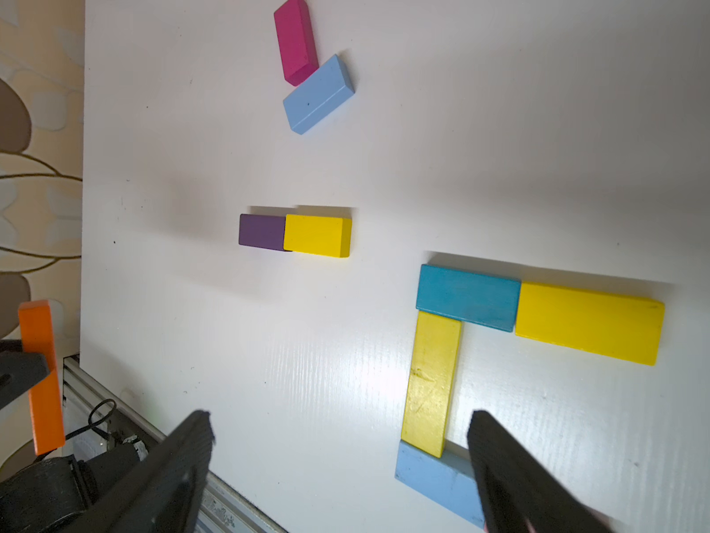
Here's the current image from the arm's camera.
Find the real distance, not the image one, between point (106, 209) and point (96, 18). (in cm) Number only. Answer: 28.0
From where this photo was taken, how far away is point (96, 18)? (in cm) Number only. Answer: 43.6
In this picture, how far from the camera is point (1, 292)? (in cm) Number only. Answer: 46.4
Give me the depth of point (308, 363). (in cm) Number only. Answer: 26.5
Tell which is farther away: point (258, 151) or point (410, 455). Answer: point (258, 151)
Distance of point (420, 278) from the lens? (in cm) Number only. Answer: 20.5
